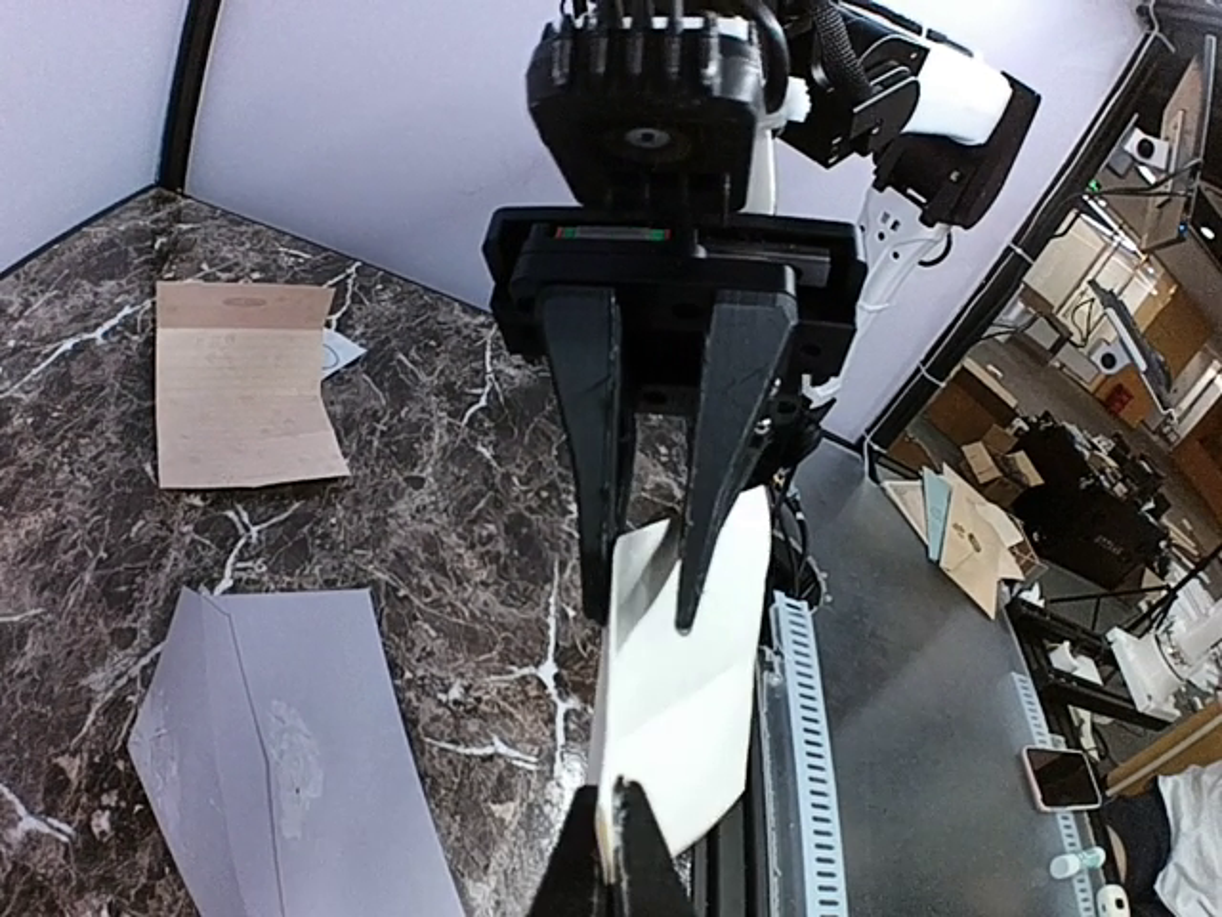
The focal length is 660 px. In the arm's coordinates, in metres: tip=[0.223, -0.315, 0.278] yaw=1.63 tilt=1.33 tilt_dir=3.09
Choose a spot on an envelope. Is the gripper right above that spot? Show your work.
Envelope: pixel (270, 749)
Spot straight below the gripper: below the image
Offset right in the image ≈ -0.079 m
Offset up in the image ≈ 0.098 m
Image right, in the arm's axes = (cos(yaw), sin(yaw)) = (cos(1.63), sin(1.63)) = (-0.059, 0.998)
Image up, in the arm's axes = (-sin(yaw), cos(yaw)) = (-0.998, -0.059)
Move = offset right · image right + offset up · image up = -0.079 · (-0.059, 0.998) + 0.098 · (-0.998, -0.059) = (-0.093, -0.085) m
Goal = tip + move = (0.223, -0.315) + (-0.093, -0.085) = (0.130, -0.400) m
Distance to move = √((-0.093)² + (-0.085)²) = 0.126 m
Lined up (within 0.02 m)? 0.126 ≥ 0.02, so no
